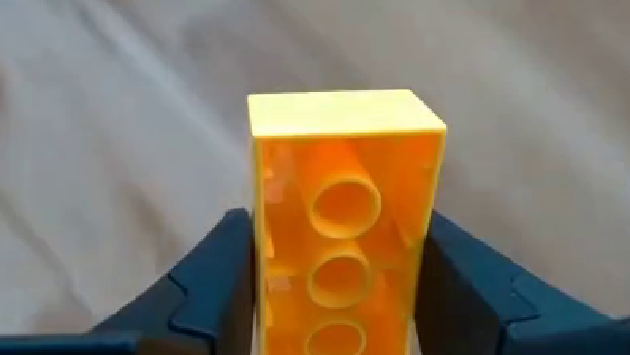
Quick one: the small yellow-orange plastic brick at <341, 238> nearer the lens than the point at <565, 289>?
Yes.
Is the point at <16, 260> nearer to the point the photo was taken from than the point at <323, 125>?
No.
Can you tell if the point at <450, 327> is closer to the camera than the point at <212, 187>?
Yes.
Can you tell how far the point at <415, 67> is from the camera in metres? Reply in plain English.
That's 0.204m.
